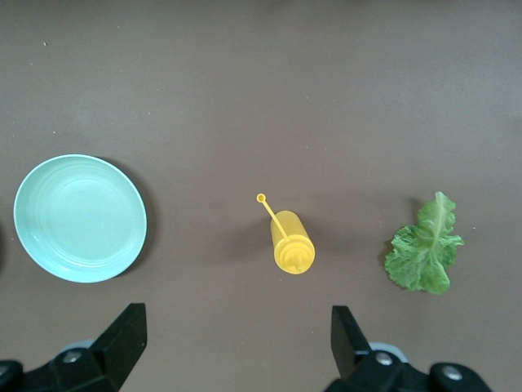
Question: If the gripper shifted slightly right, as seen from its camera, would its distance to the lettuce leaf become smaller or larger?
Answer: Smaller.

Question: Measuring the gap starting at the gripper and ending at the lettuce leaf, which direction would the ruler point, from the camera's view, left or right?
Answer: Right.

Question: Would the NumPy slice img[:, img.shape[1] // 2:] include the mint green plate at x=80, y=216?
Answer: No.

